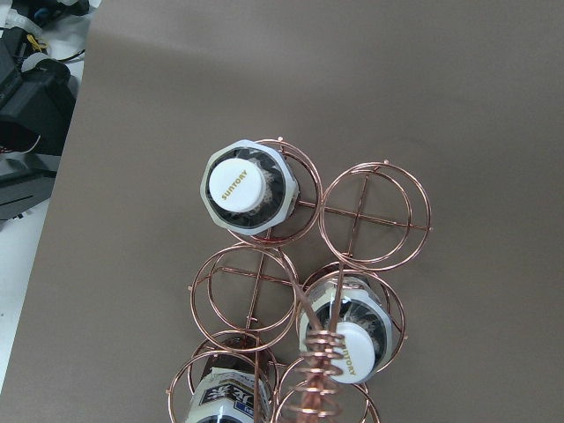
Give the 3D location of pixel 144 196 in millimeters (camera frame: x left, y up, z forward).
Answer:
(153, 20, 454)

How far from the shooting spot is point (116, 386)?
457 millimetres

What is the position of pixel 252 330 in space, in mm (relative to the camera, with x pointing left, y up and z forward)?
(32, -124, 435)

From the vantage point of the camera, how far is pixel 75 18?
0.564 metres

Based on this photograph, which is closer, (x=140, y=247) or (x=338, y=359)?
(x=338, y=359)

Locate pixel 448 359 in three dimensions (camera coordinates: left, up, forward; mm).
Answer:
(-177, -155, 437)

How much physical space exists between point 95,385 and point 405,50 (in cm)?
50.1

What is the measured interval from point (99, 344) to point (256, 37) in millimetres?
381

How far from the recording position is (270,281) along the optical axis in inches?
17.54

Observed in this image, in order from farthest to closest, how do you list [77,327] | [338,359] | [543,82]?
1. [77,327]
2. [543,82]
3. [338,359]

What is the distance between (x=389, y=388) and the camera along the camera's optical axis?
17.32 inches

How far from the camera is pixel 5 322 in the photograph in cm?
57.7

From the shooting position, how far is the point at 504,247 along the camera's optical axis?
17.03 inches

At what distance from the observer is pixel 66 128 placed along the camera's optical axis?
0.513 meters

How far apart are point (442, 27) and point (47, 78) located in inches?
17.71

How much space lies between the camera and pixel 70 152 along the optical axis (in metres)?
0.458

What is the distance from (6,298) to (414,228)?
0.559 meters

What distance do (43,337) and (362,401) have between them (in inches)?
14.26

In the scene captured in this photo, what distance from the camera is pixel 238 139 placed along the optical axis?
1.467 feet

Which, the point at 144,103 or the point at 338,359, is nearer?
the point at 338,359

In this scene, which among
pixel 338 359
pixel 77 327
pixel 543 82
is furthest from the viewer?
pixel 77 327

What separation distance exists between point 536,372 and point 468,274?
0.126 metres

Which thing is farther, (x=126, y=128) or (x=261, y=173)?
(x=126, y=128)
